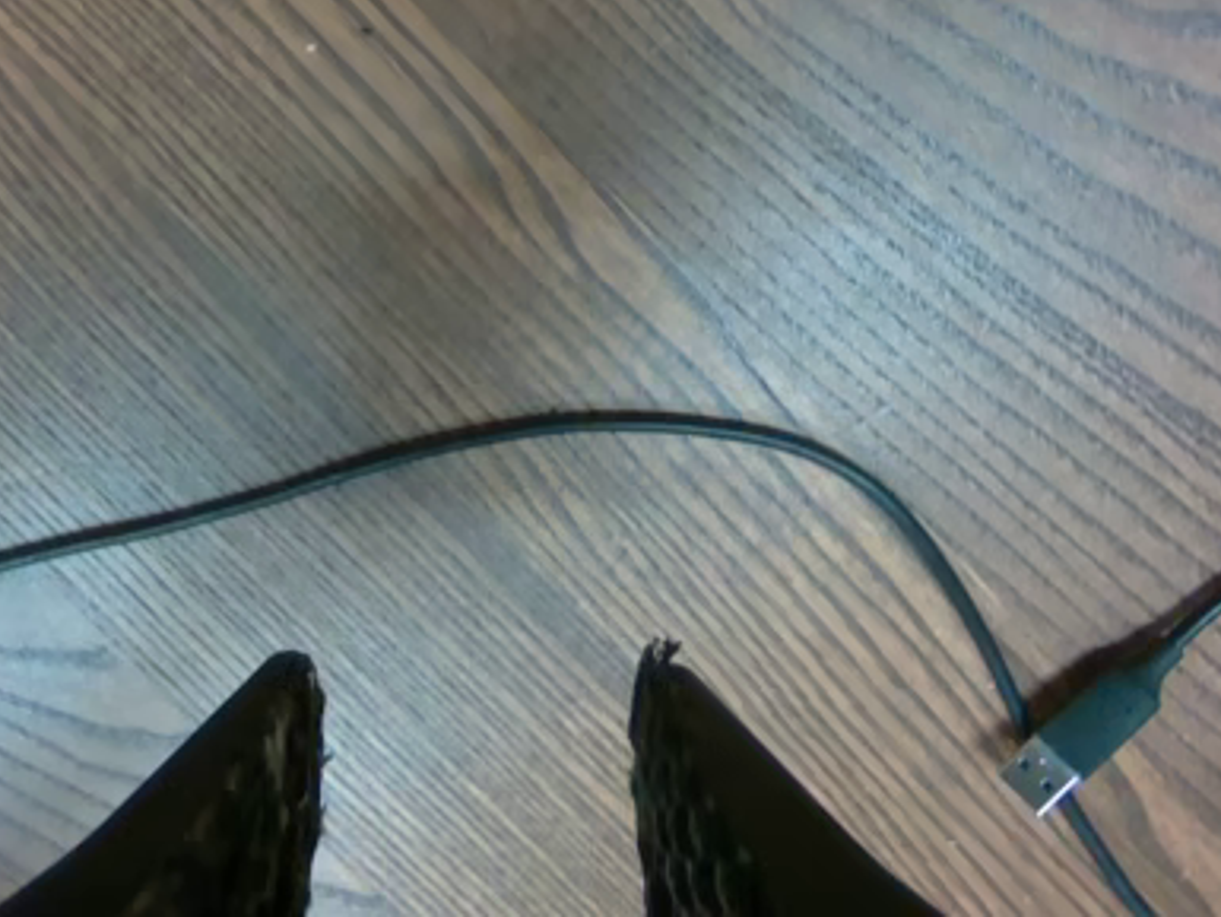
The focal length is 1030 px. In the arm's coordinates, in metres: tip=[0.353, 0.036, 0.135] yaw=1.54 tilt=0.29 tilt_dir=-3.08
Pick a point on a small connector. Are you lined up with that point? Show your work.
Small connector: pixel (1111, 709)
Spot straight below the gripper: (503, 392)
Gap right in the image ≈ 0.140 m
Gap up in the image ≈ -0.068 m
Image right, in the arm's axes = (cos(yaw), sin(yaw)) = (cos(1.54), sin(1.54)) = (0.031, 1.000)
Image up, in the arm's axes = (-sin(yaw), cos(yaw)) = (-1.000, 0.031)
Move = gap right × image right + gap up × image up = 0.140 × (0.031, 1.000) + (-0.068) × (-1.000, 0.031) = (0.072, 0.138) m
Target = tip + move = (0.353, 0.036) + (0.072, 0.138) = (0.425, 0.174) m
Distance to move = √(0.072² + 0.138²) = 0.156 m
Lined up (within 0.02 m)? 0.156 ≥ 0.02, so no
